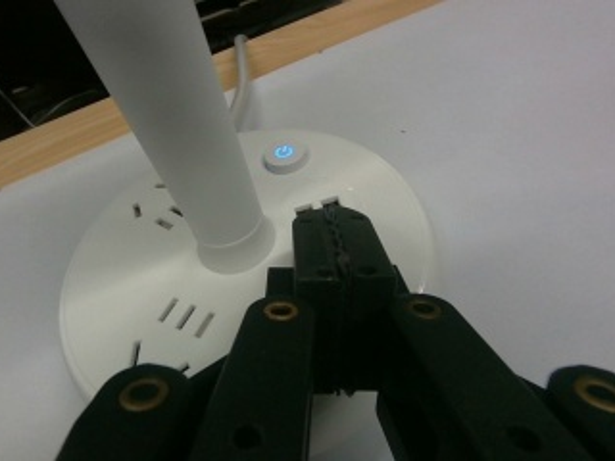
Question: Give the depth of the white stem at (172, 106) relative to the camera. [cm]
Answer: 8.4 cm.

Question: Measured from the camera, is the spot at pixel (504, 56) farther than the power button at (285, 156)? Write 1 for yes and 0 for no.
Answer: 1

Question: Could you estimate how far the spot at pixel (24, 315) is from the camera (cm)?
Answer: 16.4 cm.

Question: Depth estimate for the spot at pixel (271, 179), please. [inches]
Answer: 5.8 in.

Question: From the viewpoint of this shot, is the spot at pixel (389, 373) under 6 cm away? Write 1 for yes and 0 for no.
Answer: 0

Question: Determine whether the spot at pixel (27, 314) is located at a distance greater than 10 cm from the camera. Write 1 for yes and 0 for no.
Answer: 1

